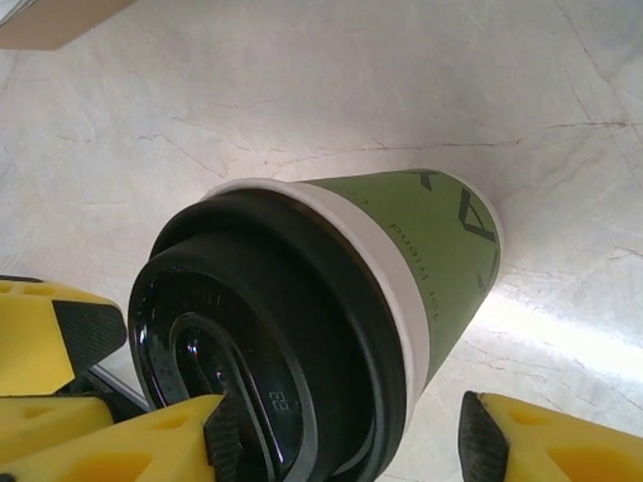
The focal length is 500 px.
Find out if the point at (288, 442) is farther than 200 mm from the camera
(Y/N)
N.
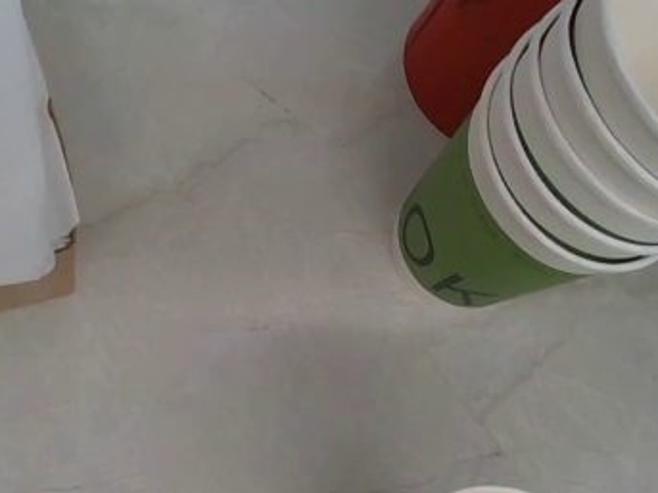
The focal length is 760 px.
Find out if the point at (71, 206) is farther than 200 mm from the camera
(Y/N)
Y.
